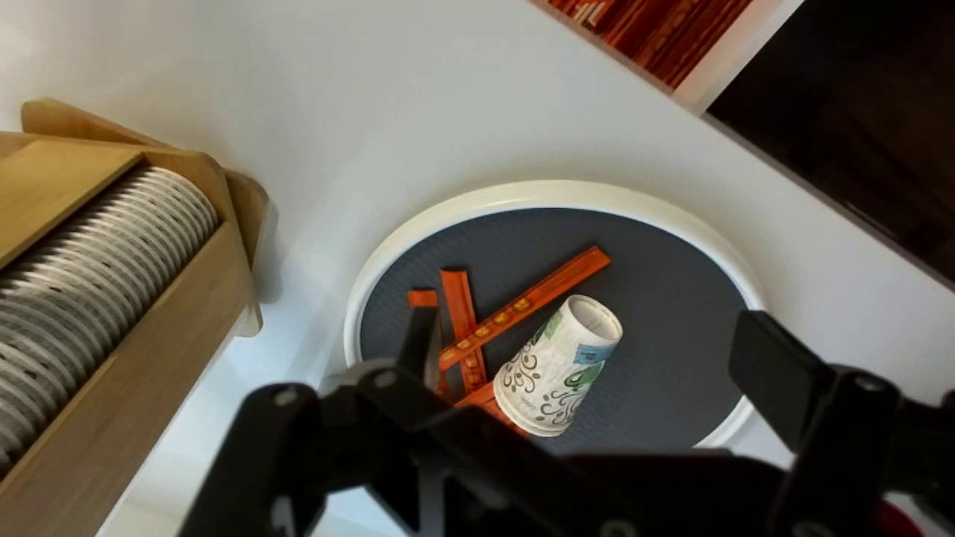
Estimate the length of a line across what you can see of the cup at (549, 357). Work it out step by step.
True size ≈ 7.1 cm
Edges: (527, 343), (590, 385)
Apparent size = sqrt((590 - 527)^2 + (385 - 343)^2) = 76 px
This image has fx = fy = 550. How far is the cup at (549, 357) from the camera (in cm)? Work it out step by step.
Depth = focal length * true size / apparent size = 550 * 7.1 / 76 = 51.4 cm
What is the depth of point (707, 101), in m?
0.492
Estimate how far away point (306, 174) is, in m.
0.507
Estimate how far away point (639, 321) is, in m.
0.545
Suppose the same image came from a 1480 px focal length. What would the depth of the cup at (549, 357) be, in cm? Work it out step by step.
Depth = focal length * true size / apparent size = 1480 * 7.1 / 76 = 138.3 cm
